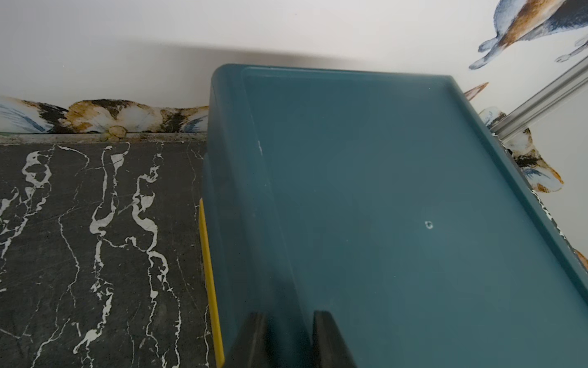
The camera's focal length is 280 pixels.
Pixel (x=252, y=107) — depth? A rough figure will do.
14 cm.

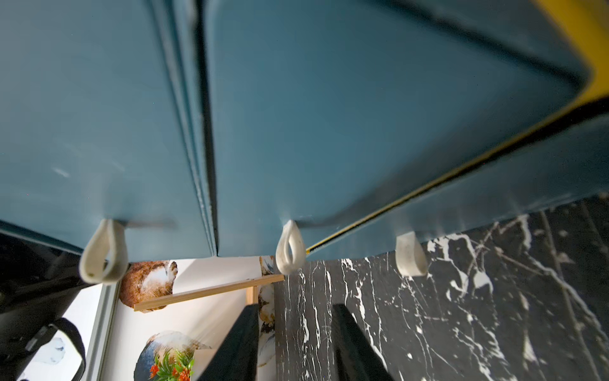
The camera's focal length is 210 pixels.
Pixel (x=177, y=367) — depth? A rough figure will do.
46 cm.

